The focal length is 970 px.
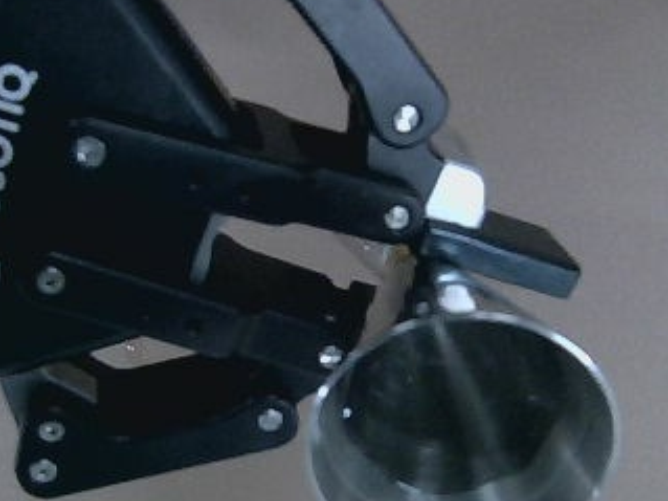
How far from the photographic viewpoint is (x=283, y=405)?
0.19m

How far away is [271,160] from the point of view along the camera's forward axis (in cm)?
16.9

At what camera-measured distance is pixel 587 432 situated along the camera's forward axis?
156 mm

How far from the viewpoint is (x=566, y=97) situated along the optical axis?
365 mm

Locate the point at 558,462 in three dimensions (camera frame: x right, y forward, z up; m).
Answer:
(0.037, 0.161, -0.035)

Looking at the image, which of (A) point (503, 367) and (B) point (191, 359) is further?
(B) point (191, 359)

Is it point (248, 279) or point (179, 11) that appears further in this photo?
point (179, 11)

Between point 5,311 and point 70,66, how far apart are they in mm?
47

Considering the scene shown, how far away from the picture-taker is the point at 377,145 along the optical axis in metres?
0.17

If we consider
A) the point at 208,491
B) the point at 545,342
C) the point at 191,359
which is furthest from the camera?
the point at 208,491

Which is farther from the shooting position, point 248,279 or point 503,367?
point 248,279

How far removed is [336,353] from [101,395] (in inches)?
1.99

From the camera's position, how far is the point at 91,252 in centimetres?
17.0

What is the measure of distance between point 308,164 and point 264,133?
0.037ft

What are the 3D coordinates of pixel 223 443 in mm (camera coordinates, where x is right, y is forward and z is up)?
(-23, 197, -40)

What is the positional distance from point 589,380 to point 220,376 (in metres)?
0.08

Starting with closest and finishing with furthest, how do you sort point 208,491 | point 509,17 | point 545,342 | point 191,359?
point 545,342
point 191,359
point 509,17
point 208,491

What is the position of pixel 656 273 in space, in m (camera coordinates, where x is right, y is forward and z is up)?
(0.123, 0.378, -0.009)

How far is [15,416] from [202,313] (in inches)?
1.89

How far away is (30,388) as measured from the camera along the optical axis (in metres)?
0.19

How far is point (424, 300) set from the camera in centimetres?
15.4

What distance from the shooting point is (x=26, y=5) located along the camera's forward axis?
0.15 m

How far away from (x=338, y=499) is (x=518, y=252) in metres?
0.06
